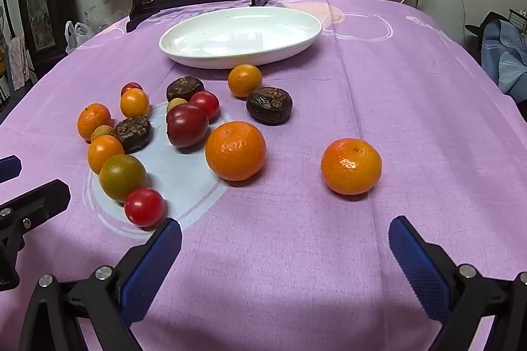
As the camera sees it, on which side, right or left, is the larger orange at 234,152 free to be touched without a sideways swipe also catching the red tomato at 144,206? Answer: right
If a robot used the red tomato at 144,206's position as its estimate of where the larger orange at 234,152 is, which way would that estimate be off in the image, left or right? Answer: left
